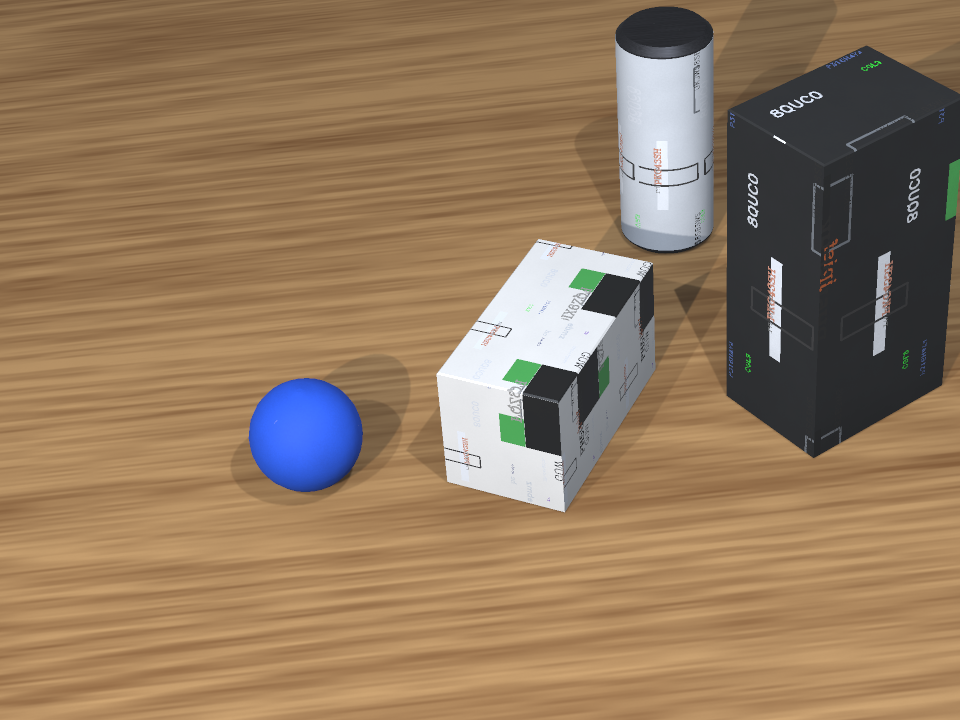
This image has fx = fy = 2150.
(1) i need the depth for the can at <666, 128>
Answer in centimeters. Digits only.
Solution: 116.8
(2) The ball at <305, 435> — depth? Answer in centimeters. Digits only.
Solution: 104.3
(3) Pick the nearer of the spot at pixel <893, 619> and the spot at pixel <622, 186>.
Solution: spot at pixel <893, 619>
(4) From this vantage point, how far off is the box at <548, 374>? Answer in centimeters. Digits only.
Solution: 102.9
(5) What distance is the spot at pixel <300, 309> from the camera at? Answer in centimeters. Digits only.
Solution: 120.5
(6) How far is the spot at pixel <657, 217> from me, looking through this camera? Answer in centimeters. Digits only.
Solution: 120.4
